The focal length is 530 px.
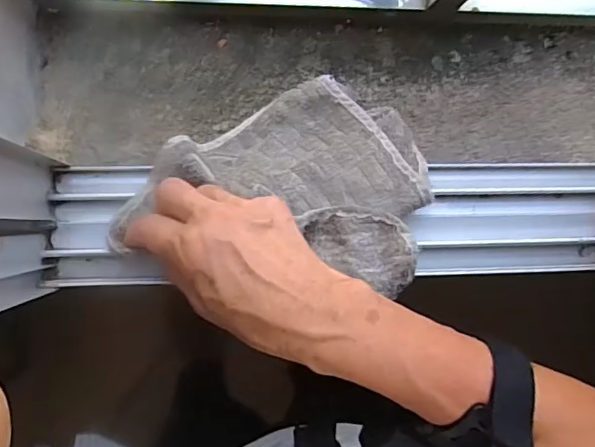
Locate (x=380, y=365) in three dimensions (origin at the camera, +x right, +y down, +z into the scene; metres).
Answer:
(0.043, 0.073, 0.283)

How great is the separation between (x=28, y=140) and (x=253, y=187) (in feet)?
0.53

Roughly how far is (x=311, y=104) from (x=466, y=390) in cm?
22.5

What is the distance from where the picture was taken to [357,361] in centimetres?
28.2

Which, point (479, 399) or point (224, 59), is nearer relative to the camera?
point (479, 399)

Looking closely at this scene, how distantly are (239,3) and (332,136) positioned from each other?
14.0 centimetres

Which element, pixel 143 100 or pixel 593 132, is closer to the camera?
pixel 143 100

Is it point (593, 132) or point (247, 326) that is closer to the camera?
point (247, 326)

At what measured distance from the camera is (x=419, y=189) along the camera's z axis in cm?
35.8

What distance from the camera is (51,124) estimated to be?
1.260 feet

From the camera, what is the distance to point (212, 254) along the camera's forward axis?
28.1cm

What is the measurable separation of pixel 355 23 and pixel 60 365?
103.8 centimetres

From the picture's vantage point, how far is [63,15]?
1.305 ft

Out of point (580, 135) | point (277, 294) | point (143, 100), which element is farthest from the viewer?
point (580, 135)

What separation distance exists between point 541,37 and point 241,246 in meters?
0.33

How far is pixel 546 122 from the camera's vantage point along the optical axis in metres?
0.44

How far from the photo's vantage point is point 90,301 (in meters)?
1.19

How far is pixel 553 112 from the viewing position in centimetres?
44.3

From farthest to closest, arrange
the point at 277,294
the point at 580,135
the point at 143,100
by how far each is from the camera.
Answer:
the point at 580,135, the point at 143,100, the point at 277,294

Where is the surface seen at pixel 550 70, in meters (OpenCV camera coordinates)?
(0.212, -0.129, 0.447)

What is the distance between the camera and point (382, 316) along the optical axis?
289 millimetres

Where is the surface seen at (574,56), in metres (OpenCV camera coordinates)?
(0.235, -0.141, 0.451)

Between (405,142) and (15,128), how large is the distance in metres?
0.27
